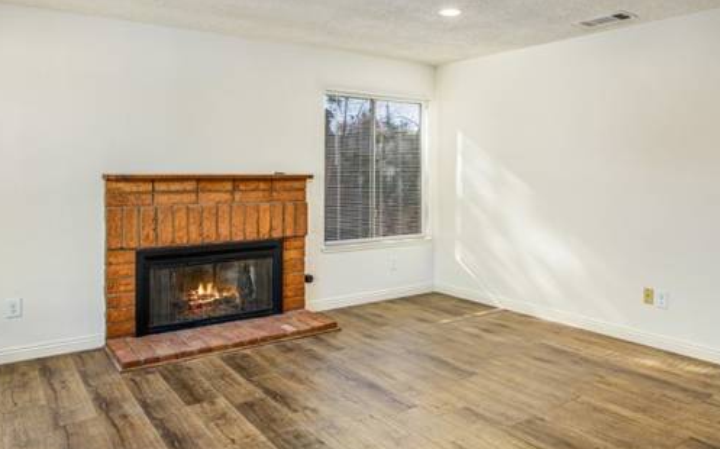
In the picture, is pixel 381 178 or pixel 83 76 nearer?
pixel 83 76

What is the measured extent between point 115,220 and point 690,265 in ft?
13.6

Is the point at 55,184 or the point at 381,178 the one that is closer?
the point at 55,184

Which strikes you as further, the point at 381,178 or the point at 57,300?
the point at 381,178

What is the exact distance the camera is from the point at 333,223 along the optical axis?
562 cm

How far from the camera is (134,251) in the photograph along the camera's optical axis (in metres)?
4.54

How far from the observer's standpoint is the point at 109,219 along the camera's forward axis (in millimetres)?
4427

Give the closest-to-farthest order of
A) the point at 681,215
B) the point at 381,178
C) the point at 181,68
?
the point at 681,215, the point at 181,68, the point at 381,178

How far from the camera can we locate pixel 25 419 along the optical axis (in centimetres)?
336

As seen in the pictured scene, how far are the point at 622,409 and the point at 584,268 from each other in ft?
5.65

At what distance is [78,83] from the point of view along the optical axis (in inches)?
172

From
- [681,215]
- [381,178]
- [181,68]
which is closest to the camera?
[681,215]

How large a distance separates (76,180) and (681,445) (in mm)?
4207

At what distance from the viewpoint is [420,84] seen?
598 cm

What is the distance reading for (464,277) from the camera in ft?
19.4

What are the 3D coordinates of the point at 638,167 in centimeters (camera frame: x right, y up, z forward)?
(213, 44, 419)

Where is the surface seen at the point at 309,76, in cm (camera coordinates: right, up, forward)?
(-44, 136, 532)

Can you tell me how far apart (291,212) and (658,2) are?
3.31m

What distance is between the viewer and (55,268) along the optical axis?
4.43m

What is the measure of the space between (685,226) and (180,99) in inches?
156

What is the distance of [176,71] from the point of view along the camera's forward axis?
471cm

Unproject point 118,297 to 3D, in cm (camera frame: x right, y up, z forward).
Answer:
(-175, -53, 455)

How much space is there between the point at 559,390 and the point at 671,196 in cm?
170
